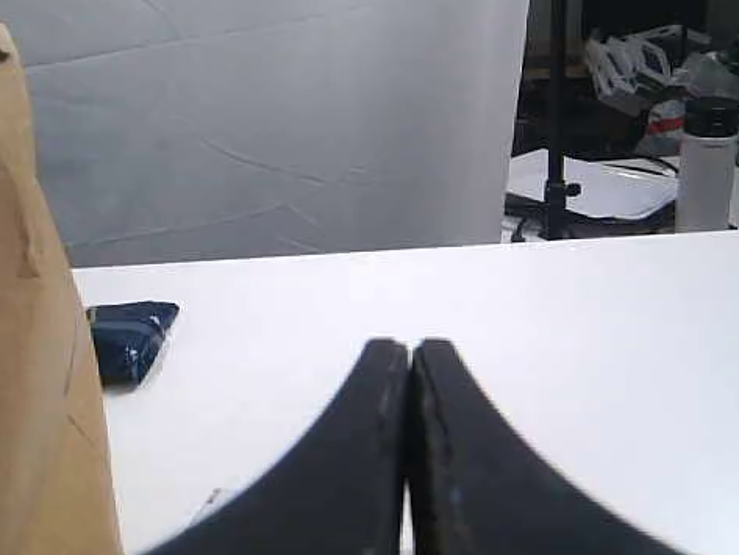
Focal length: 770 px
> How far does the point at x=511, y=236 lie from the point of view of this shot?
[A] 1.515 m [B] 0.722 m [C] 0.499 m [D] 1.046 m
D
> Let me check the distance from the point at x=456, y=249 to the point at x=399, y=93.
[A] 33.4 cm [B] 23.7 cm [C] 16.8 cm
A
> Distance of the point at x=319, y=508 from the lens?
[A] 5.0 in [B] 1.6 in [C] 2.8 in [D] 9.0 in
C
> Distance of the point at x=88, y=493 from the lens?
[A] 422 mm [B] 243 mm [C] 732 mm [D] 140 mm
B
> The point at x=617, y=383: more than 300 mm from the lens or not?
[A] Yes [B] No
A
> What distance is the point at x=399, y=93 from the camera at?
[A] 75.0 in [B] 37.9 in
B
